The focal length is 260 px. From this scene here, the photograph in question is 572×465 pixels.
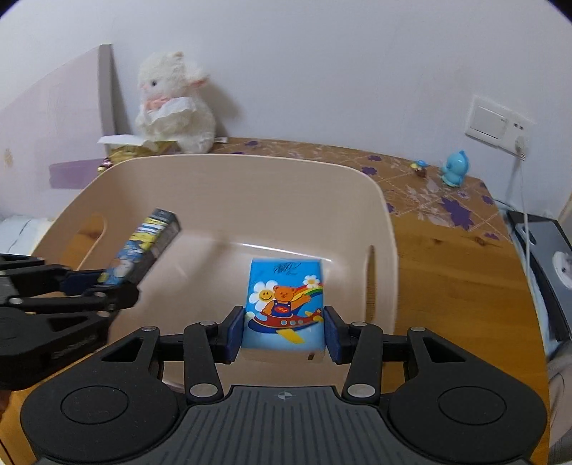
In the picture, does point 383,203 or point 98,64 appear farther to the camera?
point 98,64

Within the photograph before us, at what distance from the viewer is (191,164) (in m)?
0.257

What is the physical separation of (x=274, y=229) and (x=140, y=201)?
172 mm

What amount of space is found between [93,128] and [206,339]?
2.218 feet

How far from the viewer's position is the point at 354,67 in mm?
382

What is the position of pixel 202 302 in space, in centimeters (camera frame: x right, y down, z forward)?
(-8.5, 5.4, 26.9)

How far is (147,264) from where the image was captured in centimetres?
20.7

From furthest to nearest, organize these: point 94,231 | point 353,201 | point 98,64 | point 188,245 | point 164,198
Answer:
point 98,64
point 94,231
point 188,245
point 164,198
point 353,201

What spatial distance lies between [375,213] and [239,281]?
0.159 metres

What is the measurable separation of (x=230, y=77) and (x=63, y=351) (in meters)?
0.527

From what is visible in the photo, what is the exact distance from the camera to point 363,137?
0.478 metres

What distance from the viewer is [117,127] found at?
56.3cm

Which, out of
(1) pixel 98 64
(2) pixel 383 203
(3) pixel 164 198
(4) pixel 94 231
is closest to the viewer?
(2) pixel 383 203

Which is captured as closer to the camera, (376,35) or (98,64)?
(376,35)

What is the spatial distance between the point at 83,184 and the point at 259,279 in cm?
75.3

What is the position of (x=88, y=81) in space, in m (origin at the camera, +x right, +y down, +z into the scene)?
(-0.465, -0.405, 0.408)

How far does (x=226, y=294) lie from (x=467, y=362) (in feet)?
0.802

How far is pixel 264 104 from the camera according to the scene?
477mm

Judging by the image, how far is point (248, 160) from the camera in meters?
0.244

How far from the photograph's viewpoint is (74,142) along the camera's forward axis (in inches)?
20.15

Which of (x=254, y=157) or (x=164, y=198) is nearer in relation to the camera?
(x=254, y=157)

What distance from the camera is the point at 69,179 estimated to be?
59.6 cm

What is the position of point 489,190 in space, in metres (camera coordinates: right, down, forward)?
(0.468, -0.138, 0.464)
